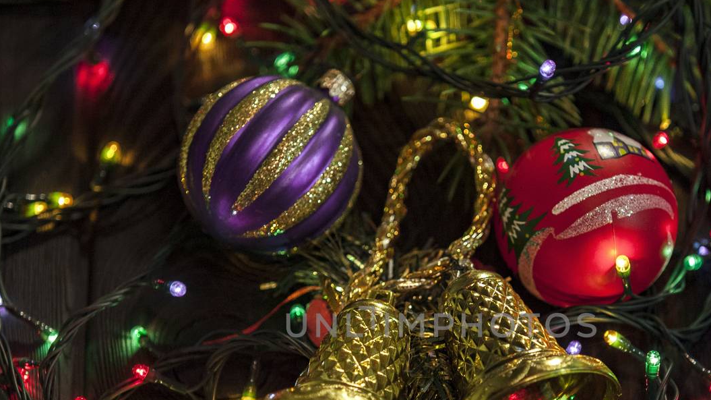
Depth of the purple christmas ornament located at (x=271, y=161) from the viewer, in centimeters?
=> I'd say 51.7 centimeters.
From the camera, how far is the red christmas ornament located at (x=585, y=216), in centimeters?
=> I'd say 51.0 centimeters.
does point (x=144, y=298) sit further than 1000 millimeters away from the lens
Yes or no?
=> no
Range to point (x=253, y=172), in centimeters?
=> It's roughly 51.6 centimeters from the lens.
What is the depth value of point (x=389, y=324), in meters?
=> It's 0.488 meters away.
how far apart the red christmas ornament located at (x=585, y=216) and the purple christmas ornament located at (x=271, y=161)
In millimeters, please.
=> Estimated: 111 millimeters.
